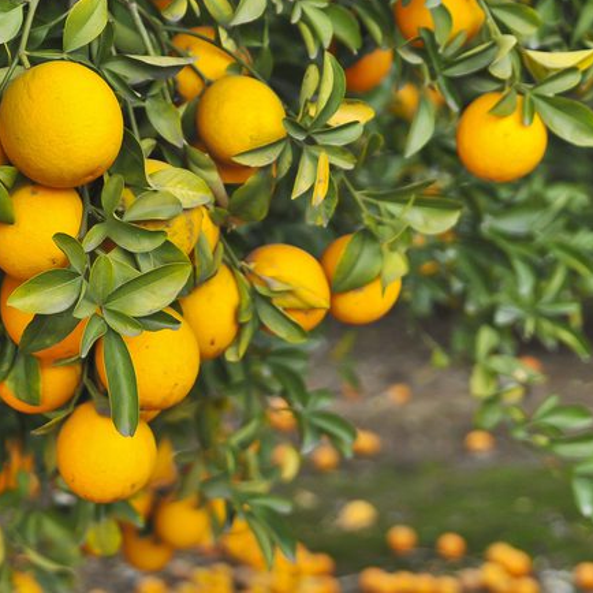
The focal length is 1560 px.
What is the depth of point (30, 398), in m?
1.05
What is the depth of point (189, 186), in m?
1.01
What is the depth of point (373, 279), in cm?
116.1
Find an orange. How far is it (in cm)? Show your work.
Position in the image: (60, 123)
Edges: (28, 71), (96, 178)
Size in the image = sqrt((96 - 28)^2 + (178 - 71)^2) = 127 px
Physical size: about 7.8 cm
Distance from the camera = focal length * physical size / size in the image = 1560 * 7.8 / 127 = 95.8 cm
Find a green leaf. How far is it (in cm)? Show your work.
Position in the image: (120, 383)
Edges: (111, 331), (129, 435)
Size in the image = sqrt((129 - 111)^2 + (435 - 331)^2) = 106 px
Physical size: about 6.5 cm
Distance from the camera = focal length * physical size / size in the image = 1560 * 6.5 / 106 = 95.7 cm
